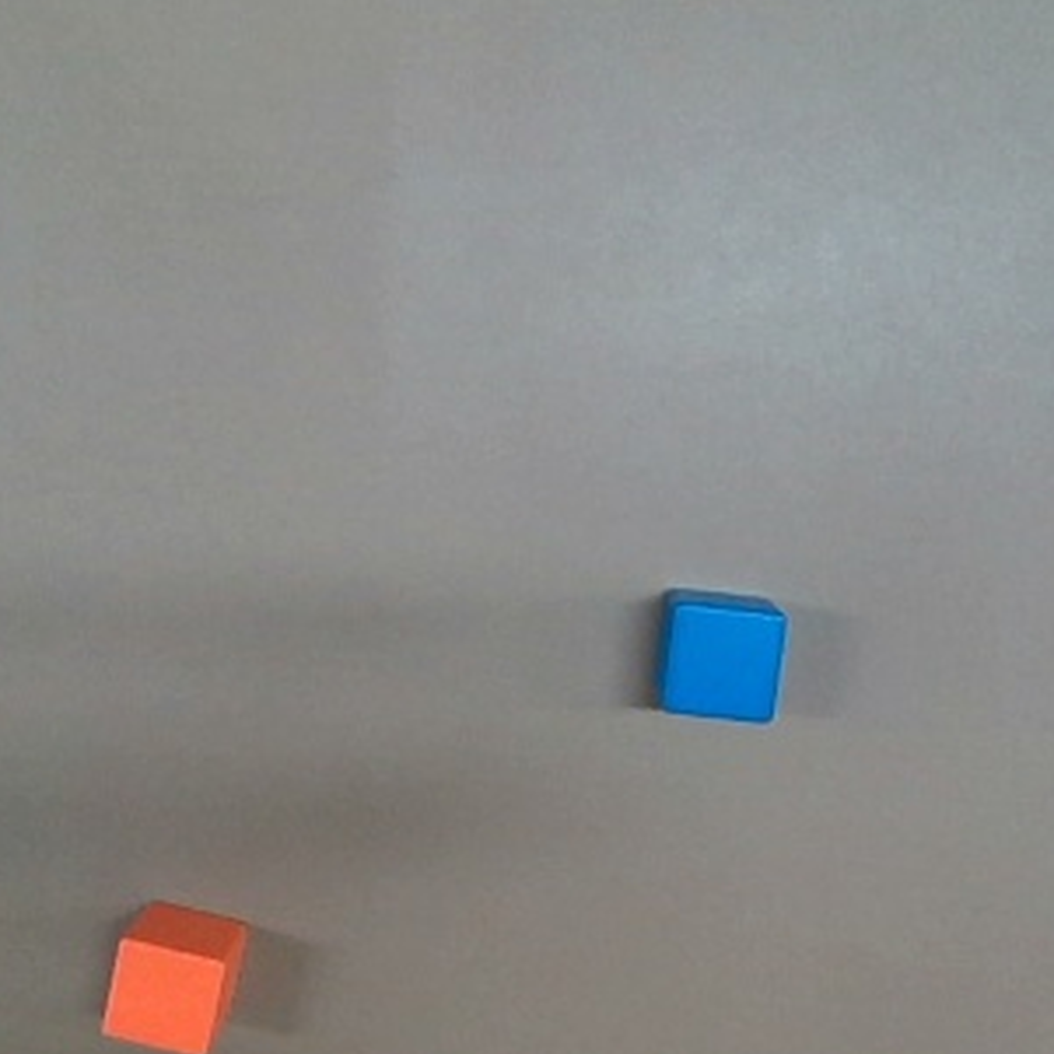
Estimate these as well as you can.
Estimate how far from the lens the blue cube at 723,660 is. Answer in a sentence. In this image, the depth of the blue cube at 723,660 is roughly 59.3 cm.
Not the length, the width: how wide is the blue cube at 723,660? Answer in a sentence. The width of the blue cube at 723,660 is 5.6 cm.
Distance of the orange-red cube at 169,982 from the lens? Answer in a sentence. From the lens, the orange-red cube at 169,982 is about 62.3 cm away.
